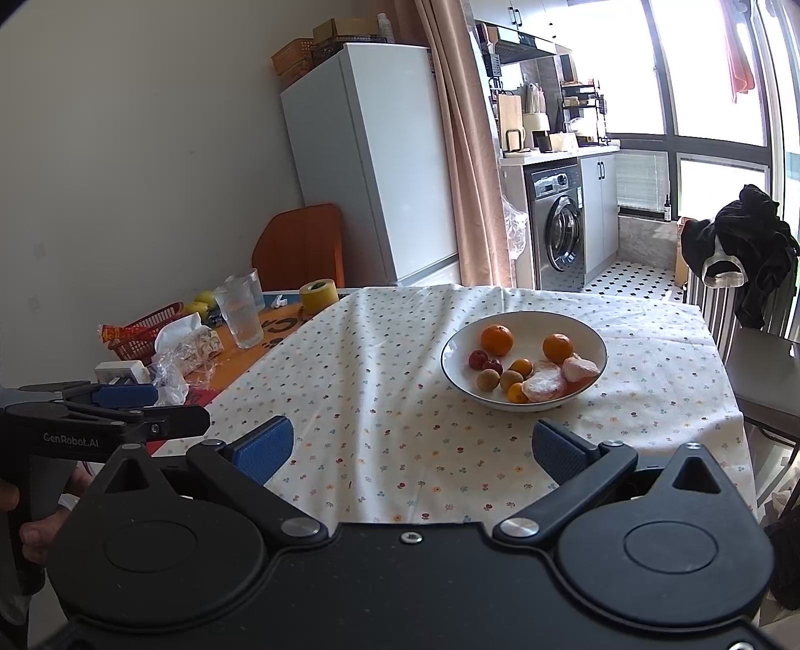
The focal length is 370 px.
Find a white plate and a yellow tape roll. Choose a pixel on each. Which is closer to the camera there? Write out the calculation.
White plate: pixel (529, 328), depth ≈ 51.8 cm
Yellow tape roll: pixel (318, 294), depth ≈ 77.2 cm
Compare the depths: 51.8 < 77.2
Closer: white plate
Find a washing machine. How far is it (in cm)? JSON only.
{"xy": [554, 183], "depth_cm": 181.2}
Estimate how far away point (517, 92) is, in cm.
226.7
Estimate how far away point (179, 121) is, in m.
1.103
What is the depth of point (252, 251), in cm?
148.0
